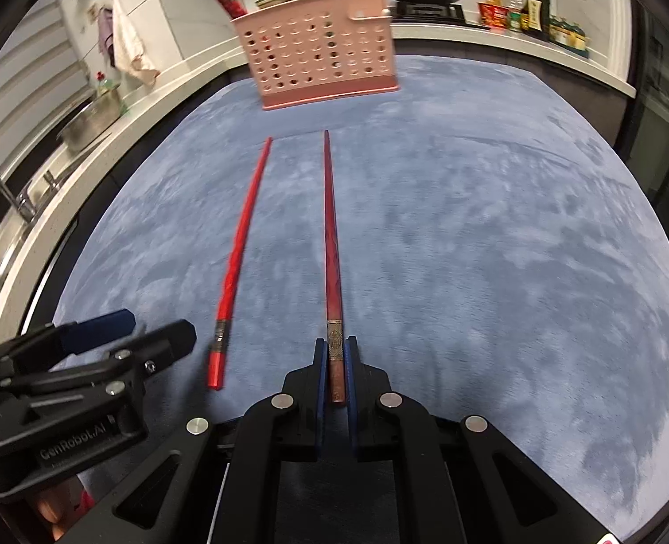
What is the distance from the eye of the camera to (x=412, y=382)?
0.376 feet

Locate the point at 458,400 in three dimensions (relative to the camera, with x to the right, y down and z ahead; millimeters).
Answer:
(56, 57, 105)

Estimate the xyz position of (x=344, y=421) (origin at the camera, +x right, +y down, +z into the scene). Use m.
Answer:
(0.004, 0.067, 0.111)

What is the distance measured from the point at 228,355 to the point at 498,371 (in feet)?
0.462

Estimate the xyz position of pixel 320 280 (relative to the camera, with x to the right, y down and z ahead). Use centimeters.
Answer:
(-0.8, 0.5, 15.5)

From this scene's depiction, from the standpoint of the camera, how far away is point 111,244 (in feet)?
0.786

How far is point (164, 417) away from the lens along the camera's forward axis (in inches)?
4.90

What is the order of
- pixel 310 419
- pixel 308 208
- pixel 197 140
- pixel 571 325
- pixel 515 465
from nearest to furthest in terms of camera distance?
pixel 515 465
pixel 310 419
pixel 571 325
pixel 308 208
pixel 197 140

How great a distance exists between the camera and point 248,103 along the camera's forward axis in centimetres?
36.6

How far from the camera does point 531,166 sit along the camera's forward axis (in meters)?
0.177

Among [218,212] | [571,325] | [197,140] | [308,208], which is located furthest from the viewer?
[197,140]

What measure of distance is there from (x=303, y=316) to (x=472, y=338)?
88 mm

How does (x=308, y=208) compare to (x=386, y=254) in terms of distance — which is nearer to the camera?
(x=386, y=254)

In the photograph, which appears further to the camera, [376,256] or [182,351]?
[376,256]

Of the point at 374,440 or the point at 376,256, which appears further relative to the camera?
the point at 376,256

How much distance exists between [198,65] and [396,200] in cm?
91.6

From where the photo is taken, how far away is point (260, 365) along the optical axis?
13.4cm

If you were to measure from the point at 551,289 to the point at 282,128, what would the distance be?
11.52 inches

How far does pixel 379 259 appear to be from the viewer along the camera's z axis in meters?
0.155

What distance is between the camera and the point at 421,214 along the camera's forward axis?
0.551ft

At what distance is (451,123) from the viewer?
0.227m

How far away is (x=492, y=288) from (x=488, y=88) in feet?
1.087

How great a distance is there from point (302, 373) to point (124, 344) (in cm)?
7.9
